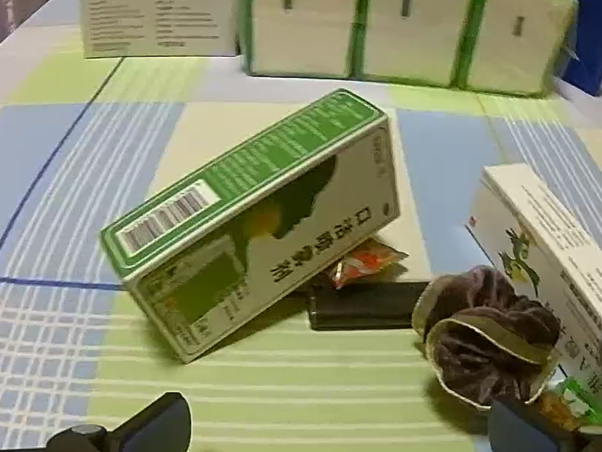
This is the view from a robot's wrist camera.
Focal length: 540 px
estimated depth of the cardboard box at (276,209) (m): 0.19
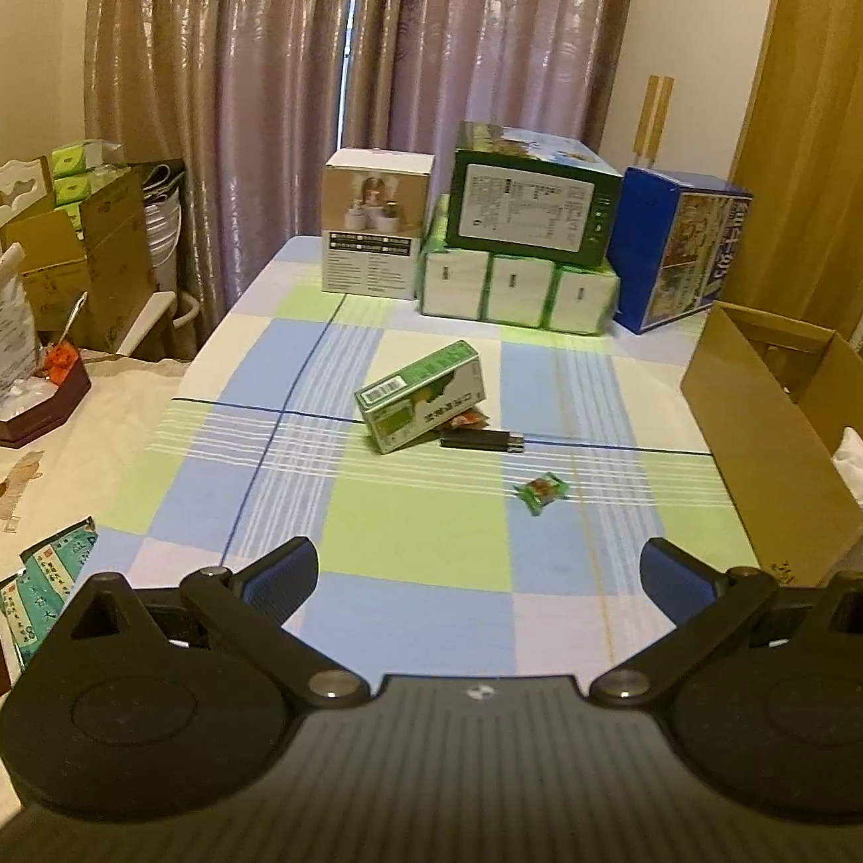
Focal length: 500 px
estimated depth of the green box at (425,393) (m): 0.43
